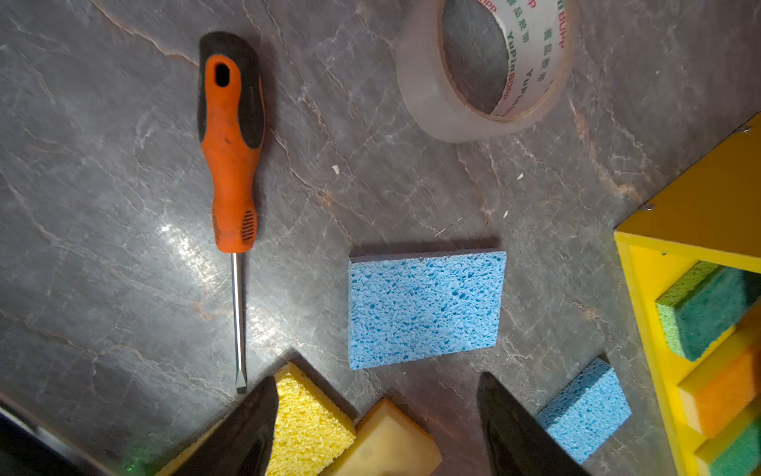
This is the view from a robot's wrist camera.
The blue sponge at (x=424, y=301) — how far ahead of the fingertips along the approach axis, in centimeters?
9.2cm.
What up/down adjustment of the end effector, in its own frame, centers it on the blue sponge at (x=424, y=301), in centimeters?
Down 3.9cm.
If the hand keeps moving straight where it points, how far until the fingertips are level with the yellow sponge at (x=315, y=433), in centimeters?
5.1cm.
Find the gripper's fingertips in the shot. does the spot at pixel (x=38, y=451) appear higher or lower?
Lower.
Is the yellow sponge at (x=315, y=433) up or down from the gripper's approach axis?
Down.
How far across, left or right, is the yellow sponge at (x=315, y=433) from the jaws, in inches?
Left 1.7in.
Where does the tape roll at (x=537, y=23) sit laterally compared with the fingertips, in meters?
Right 0.098m.
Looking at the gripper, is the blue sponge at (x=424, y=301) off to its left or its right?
Right.
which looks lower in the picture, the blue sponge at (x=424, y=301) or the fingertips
The fingertips.
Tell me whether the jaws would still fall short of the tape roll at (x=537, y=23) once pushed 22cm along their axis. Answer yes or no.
No.
